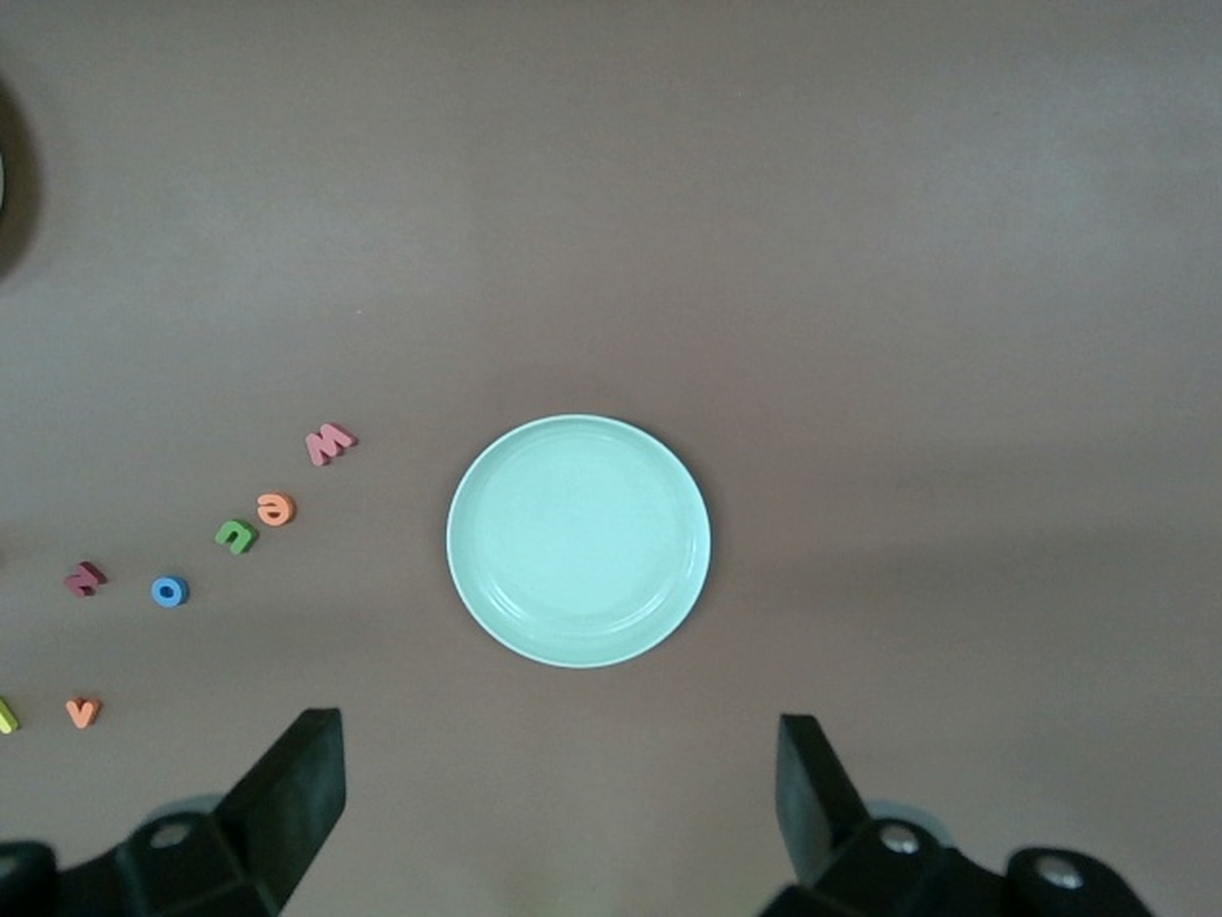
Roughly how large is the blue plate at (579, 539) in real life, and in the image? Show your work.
Actual size ≈ 19.7 cm
Edges: (447, 540), (709, 540)
Size in pixels = 709 - 447 = 262 px
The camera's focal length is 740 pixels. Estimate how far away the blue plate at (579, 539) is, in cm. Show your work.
Depth = focal length × actual size / size in pixels = 740 × 19.7 / 262 = 55.6 cm
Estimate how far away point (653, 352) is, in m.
0.548
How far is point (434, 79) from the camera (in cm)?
51.7
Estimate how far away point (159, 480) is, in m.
0.581
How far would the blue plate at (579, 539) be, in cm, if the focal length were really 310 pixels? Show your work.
Depth = focal length × actual size / size in pixels = 310 × 19.7 / 262 = 23.3 cm
